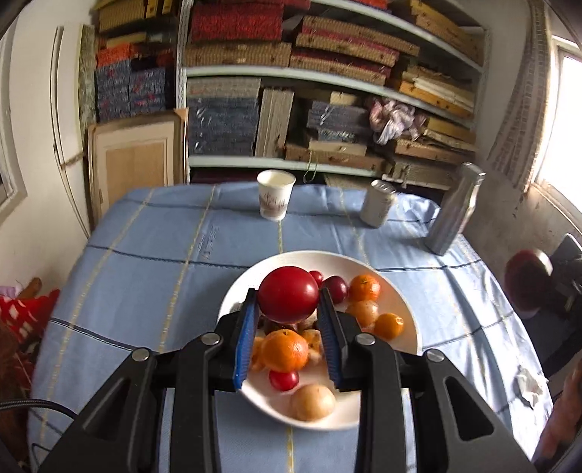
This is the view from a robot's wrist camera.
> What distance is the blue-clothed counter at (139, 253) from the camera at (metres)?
about 0.346 meters
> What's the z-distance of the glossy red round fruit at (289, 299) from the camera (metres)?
about 0.111 meters
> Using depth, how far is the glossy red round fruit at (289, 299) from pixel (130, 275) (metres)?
about 0.324 meters
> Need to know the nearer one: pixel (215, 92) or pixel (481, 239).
pixel (215, 92)
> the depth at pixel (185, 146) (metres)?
about 1.085 meters
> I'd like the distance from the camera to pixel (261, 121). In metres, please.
about 1.149 meters
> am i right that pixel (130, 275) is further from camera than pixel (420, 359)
yes
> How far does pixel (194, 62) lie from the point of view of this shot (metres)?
about 0.852 meters
